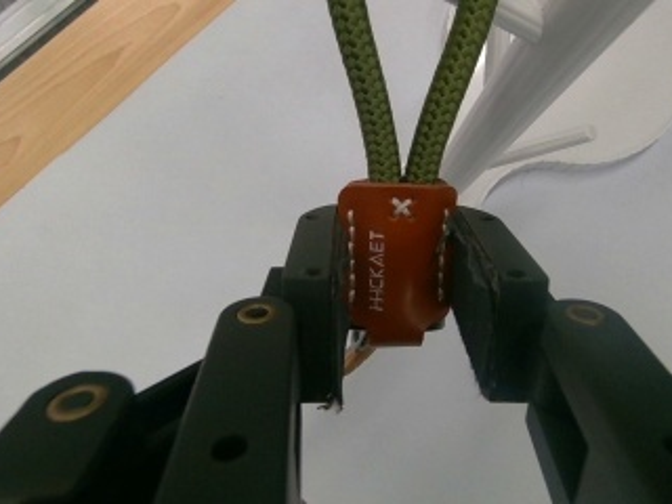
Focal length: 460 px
Would the point at column 103, row 383 be more than 5 inches from the camera in this shot?
A. No
B. Yes
Answer:
A
I'd like to know the distance between the point at column 253, row 45 and the point at column 154, row 429.
A. 11 inches
B. 23 inches
C. 48 inches
Answer:
A
Range to the point at column 110, row 364?
A. 8 inches
B. 5 inches
C. 11 inches
D. 4 inches
Answer:
C
Can you tell how far the point at column 164, row 322 is from the camera?
A. 11 inches
B. 16 inches
Answer:
A
Please estimate how far the point at column 110, row 364 lies from the point at column 103, row 383.
A. 20 inches
B. 10 inches
Answer:
B
ok so the point at column 519, row 353 and the point at column 253, row 45, which one is further away from the camera in this shot
A. the point at column 519, row 353
B. the point at column 253, row 45
Answer:
B
The point at column 313, row 139 or the point at column 154, row 429, which one's closer?
A. the point at column 154, row 429
B. the point at column 313, row 139
Answer:
A
